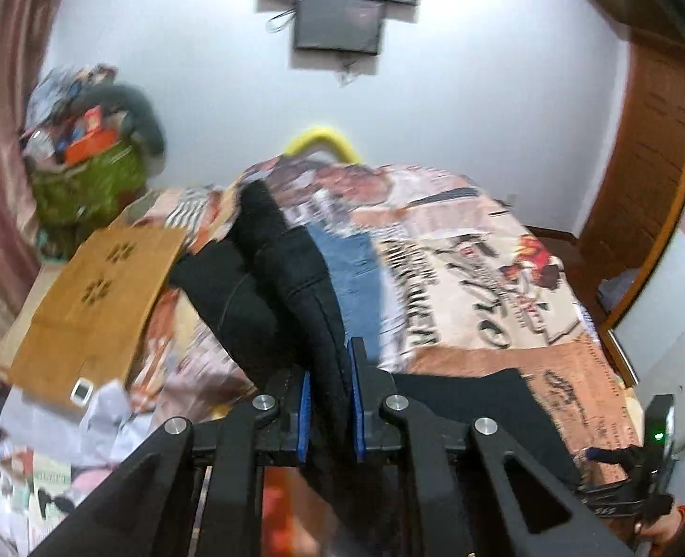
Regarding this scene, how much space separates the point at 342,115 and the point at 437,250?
1040 millimetres

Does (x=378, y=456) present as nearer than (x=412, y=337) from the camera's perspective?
Yes

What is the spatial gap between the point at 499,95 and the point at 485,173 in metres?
0.506

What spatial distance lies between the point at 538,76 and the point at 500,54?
12.02 inches

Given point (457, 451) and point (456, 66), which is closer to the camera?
point (457, 451)

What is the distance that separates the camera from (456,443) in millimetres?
65

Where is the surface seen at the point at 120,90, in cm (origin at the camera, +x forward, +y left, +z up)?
(83.2, 102.3, 87.5)

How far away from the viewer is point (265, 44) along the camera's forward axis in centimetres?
99.0

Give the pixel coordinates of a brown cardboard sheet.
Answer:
[93, 309]

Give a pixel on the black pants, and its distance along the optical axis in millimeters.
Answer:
(310, 295), 104 millimeters

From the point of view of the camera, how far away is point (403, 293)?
0.478 metres

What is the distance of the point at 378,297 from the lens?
467 mm

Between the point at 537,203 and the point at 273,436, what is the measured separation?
2251 mm

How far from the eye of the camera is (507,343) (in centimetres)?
41.0

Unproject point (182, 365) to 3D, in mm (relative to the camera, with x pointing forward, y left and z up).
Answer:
(342, 218, -120)

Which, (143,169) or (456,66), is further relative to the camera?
(143,169)

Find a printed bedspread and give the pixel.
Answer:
(495, 272)

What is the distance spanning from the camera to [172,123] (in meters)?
1.161

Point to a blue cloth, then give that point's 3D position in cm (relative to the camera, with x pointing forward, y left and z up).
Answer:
(354,276), at (51.6, -2.1, 0.3)

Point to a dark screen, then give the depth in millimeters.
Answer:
(339, 26), 919 millimeters

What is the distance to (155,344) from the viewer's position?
0.439m

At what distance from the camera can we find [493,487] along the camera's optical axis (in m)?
0.046

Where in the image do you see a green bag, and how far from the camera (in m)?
[88,182], 0.859 m
